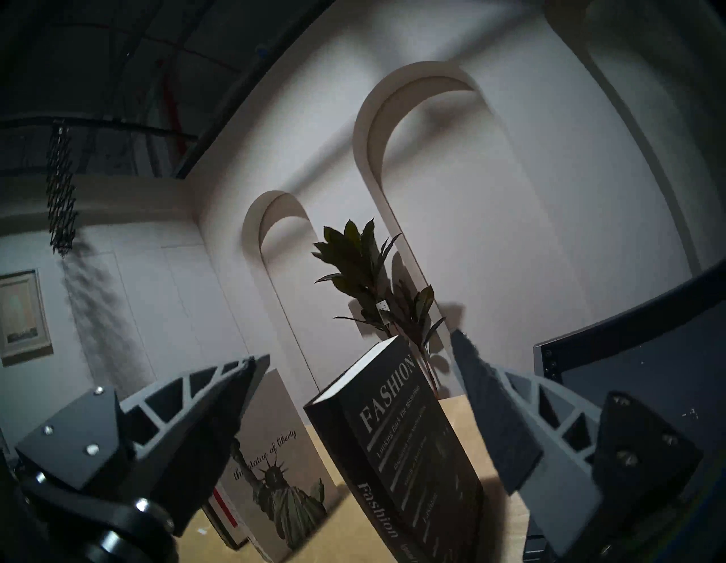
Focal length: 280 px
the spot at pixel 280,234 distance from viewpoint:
2337 mm.
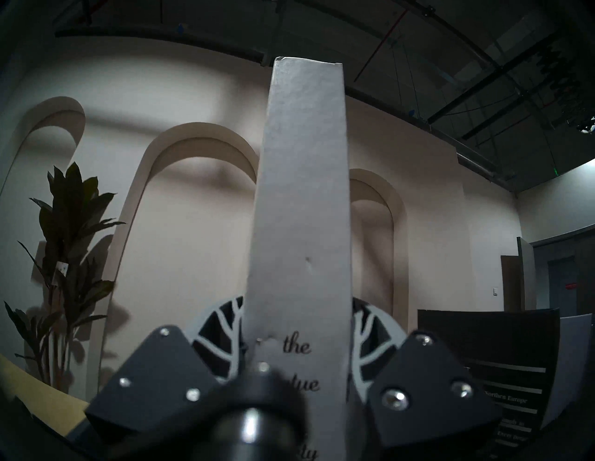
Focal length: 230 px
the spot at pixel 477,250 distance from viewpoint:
2427 mm.
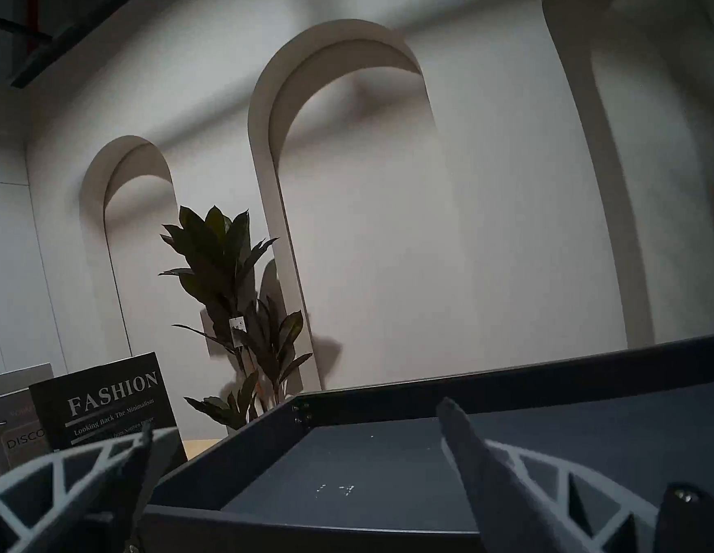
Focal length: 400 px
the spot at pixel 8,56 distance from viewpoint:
2849 mm.
